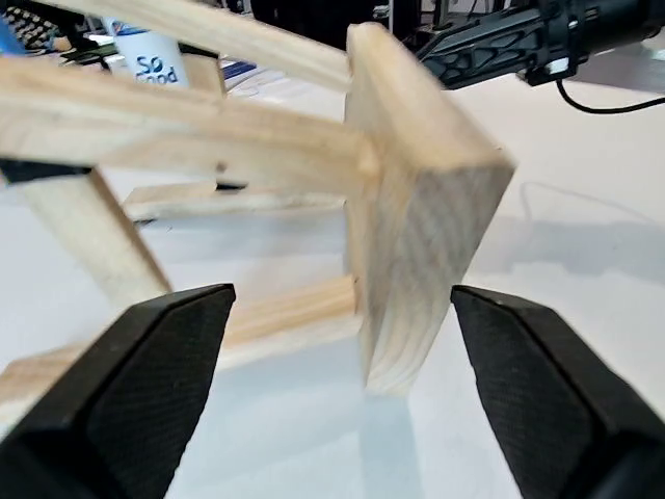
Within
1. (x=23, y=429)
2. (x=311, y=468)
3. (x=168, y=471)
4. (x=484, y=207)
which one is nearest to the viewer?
(x=23, y=429)

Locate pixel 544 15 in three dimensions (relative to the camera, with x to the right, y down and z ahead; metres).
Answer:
(0.118, -0.147, 0.177)

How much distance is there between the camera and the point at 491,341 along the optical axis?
0.08 meters

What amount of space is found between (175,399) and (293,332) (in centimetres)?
9.0

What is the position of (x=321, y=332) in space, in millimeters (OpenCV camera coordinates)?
(-9, 31, 162)

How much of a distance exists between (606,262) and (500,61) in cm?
15.6

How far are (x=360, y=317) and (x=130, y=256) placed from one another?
0.342 ft

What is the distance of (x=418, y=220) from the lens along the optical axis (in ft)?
0.30

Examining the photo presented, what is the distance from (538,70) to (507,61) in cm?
2.2

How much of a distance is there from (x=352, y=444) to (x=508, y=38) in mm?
241

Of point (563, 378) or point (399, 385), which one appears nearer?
point (563, 378)

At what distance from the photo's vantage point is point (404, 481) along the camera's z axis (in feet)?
0.45

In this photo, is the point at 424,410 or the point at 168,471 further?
the point at 424,410

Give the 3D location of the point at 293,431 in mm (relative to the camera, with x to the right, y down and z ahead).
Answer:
(-22, 79, 154)

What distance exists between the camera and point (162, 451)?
2.53 inches

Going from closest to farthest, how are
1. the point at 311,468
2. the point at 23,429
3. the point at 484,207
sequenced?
the point at 23,429
the point at 484,207
the point at 311,468

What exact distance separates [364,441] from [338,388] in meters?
0.03

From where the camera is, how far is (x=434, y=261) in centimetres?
10.0

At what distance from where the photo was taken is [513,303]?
2.93 inches

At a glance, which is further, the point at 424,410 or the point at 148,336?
the point at 424,410

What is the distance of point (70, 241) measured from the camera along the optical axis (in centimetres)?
11.4

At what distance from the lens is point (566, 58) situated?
188mm

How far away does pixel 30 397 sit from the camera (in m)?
0.13
